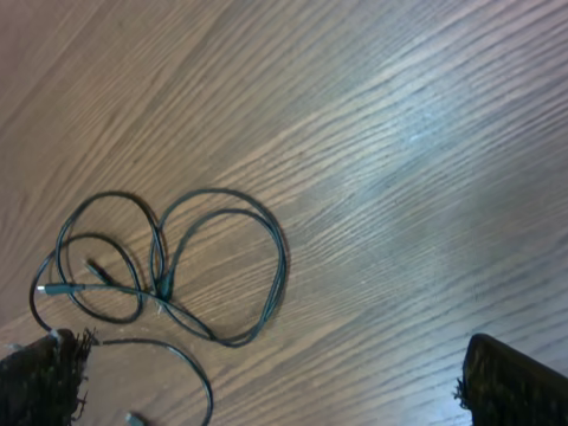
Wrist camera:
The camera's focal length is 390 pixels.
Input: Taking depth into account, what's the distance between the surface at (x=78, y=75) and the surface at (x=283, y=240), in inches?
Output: 11.4 inches
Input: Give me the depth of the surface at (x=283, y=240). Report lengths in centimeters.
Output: 33.9 centimeters
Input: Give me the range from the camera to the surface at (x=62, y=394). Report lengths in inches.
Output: 3.3 inches
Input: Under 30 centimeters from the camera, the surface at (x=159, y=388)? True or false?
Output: False
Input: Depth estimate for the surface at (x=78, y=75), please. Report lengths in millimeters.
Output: 407 millimeters
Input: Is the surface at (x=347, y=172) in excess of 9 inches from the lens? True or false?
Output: True
